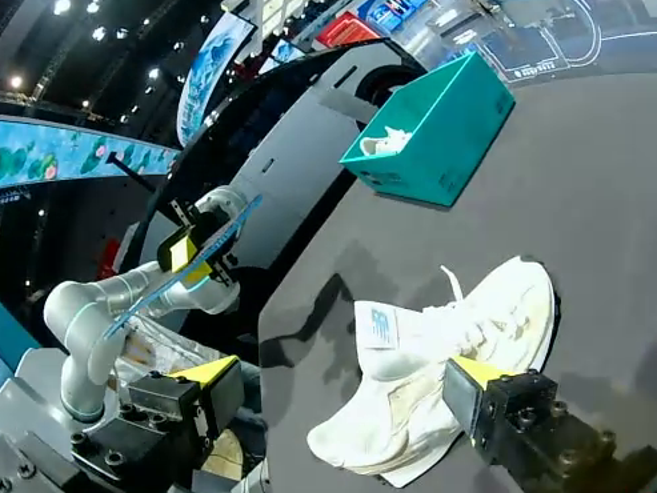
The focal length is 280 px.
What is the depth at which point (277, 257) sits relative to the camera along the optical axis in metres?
2.779

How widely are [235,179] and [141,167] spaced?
473.4 centimetres

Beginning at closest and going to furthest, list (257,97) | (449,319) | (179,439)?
(179,439) < (449,319) < (257,97)

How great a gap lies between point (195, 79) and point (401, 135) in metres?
6.426

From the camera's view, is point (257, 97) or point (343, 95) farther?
point (257, 97)

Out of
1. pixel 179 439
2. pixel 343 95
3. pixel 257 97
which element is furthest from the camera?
pixel 257 97

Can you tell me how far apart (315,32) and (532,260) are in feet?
23.618

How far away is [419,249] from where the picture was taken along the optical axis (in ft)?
1.567

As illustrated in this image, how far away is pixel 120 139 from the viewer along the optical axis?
503.4 cm

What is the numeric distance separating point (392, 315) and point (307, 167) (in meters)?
2.557

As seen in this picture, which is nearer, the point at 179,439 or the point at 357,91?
the point at 179,439

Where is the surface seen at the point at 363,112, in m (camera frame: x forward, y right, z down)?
(0.858, 0.109, -0.445)

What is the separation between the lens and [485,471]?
169 mm

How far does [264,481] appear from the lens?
0.735 m

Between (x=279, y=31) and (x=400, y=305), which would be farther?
(x=279, y=31)

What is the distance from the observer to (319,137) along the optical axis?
2.569m

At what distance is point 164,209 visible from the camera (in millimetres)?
2478

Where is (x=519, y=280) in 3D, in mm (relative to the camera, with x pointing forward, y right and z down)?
(215, 174, 29)

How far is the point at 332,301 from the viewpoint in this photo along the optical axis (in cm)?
63.9

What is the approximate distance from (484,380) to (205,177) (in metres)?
2.843

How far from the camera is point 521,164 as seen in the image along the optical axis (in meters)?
0.356

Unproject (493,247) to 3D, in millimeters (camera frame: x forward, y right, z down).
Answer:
(335, 222, -1)

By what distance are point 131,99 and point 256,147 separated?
516.0cm
